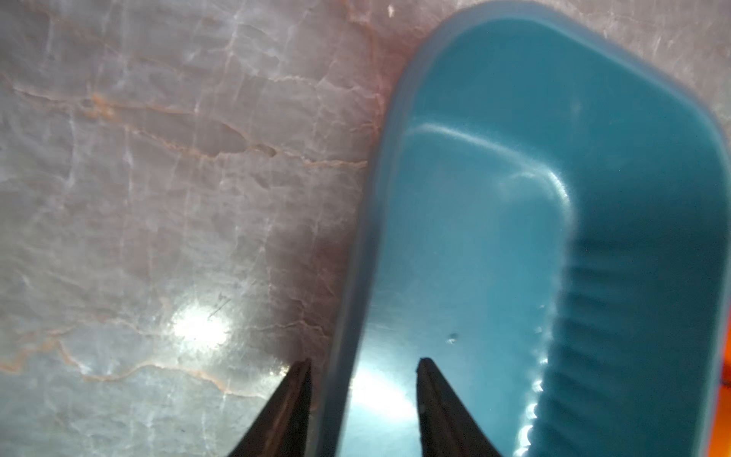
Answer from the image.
* **farther from viewpoint the point at (154, 332) vs the point at (510, 190):** The point at (510, 190).
* **farther from viewpoint the point at (185, 120) vs the point at (401, 380):** The point at (401, 380).
* **the point at (327, 293) range from camera:** 13.3 cm.
* **the point at (111, 413) depth estimate:** 11.1 cm.
